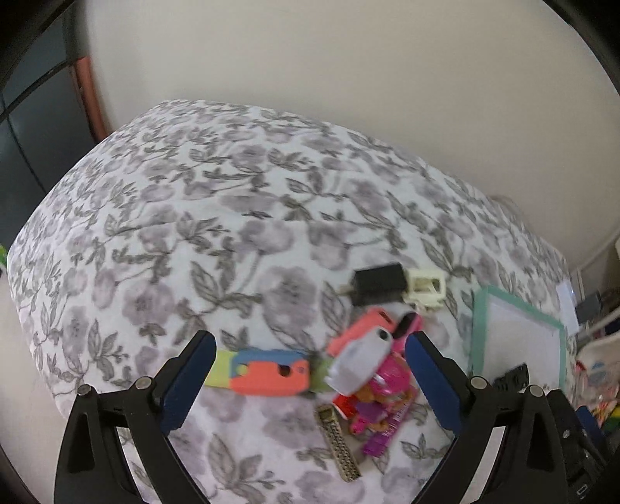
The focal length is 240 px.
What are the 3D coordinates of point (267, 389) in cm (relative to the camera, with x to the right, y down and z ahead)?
(-3.6, 10.4, 18.3)

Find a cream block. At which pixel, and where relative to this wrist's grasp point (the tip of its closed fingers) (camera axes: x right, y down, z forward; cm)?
[426, 289], offset (13.0, -1.0, 11.1)

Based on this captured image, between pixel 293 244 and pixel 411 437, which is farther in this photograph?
pixel 293 244

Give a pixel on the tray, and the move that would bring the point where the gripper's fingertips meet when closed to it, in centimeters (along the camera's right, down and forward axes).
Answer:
(479, 322), offset (20.7, 3.3, 10.0)

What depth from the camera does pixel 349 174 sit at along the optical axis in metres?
0.354

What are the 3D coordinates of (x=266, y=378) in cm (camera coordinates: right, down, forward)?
(-3.7, 9.6, 18.7)

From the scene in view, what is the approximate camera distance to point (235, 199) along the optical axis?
0.296 m

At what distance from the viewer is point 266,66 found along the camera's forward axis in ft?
1.327

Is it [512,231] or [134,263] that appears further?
[512,231]

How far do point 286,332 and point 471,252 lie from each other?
28.9 centimetres

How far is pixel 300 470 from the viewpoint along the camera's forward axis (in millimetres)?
160

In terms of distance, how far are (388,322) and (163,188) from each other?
37.5 centimetres

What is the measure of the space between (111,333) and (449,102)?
646mm

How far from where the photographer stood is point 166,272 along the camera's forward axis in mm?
247

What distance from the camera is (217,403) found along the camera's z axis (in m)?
0.185

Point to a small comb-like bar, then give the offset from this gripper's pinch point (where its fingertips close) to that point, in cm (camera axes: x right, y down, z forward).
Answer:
(339, 442), offset (2.6, 11.6, 3.2)

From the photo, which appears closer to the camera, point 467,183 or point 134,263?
point 134,263

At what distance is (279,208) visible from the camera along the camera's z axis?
0.303 meters

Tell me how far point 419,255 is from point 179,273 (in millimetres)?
300

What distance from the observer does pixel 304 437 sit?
0.585 ft

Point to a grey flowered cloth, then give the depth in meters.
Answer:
[201, 216], 0.287 meters

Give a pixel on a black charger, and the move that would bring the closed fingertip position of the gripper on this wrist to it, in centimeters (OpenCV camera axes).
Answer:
(379, 285), offset (6.8, -1.7, 9.2)
